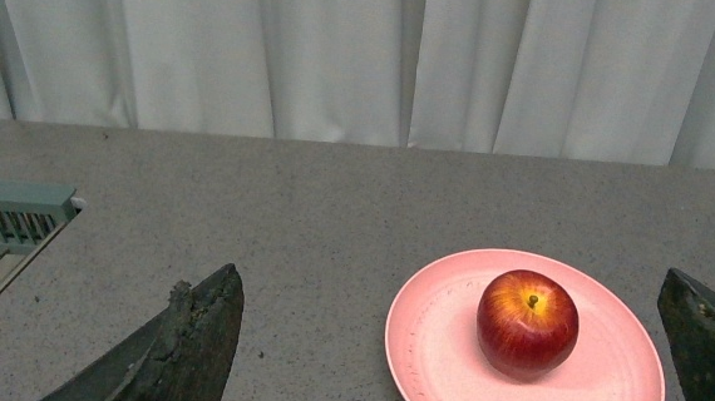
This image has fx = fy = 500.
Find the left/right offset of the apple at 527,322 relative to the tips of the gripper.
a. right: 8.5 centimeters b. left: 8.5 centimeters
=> a.
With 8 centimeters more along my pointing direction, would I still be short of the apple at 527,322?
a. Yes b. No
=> a.
